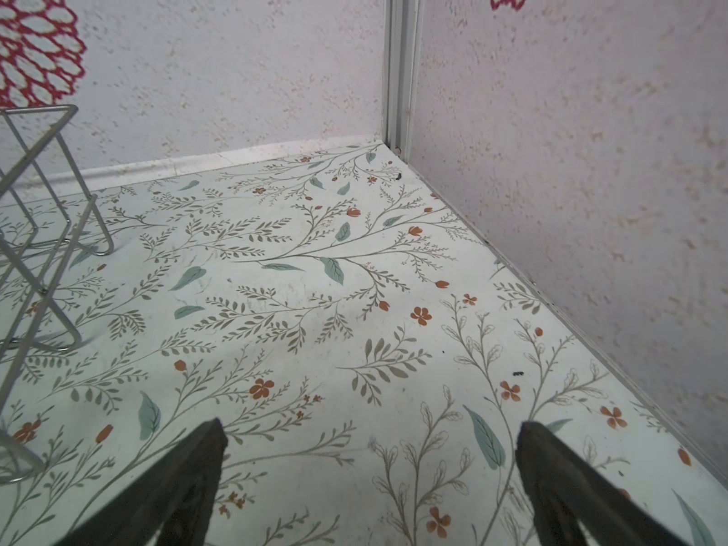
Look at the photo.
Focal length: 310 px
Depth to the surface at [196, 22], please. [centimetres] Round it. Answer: 36 cm, roughly.
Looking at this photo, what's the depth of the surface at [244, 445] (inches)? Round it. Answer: Estimated at 7 in.
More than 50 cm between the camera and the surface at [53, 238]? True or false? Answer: false
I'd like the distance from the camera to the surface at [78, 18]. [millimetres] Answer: 333 mm.
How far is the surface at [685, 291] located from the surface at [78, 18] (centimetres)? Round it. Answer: Around 61 cm.
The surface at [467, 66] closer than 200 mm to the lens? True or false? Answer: false
